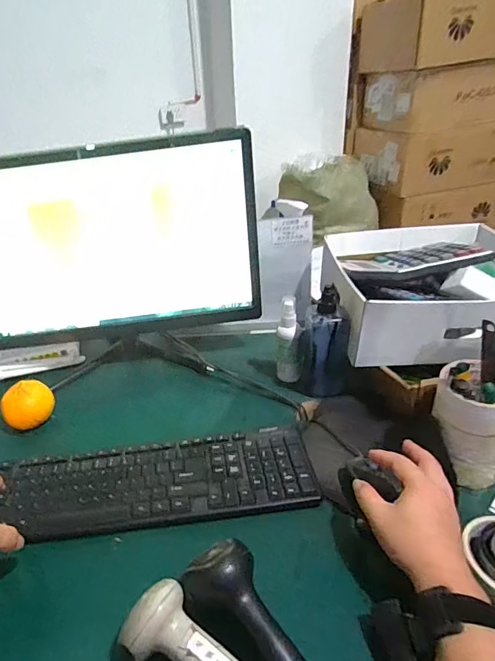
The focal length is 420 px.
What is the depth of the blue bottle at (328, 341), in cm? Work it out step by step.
Opposite edges: (328, 285), (323, 397)
Actual size ≈ 16.9 cm
Size in pixels = sqrt((328 - 323)^2 + (397 - 285)^2) = 112 px
Depth = focal length * actual size / size in pixels = 420 * 16.9 / 112 = 63.4 cm
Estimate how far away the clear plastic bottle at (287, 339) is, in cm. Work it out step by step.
Opposite edges: (287, 295), (288, 383)
Actual size ≈ 14.0 cm
Size in pixels = sqrt((288 - 287)^2 + (383 - 295)^2) = 88 px
Depth = focal length * actual size / size in pixels = 420 * 14.0 / 88 = 66.8 cm
